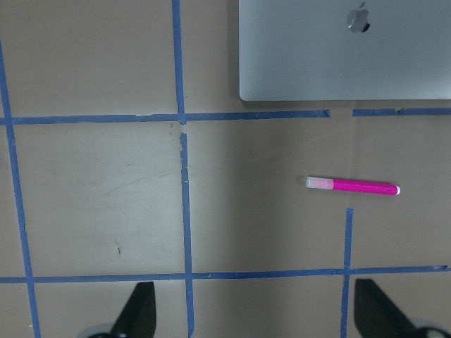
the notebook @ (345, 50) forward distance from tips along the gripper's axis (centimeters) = 29
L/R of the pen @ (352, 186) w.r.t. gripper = right
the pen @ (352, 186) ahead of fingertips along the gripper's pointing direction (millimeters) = 303
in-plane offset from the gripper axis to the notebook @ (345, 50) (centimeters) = right 14 and up 19
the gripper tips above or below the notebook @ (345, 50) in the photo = below
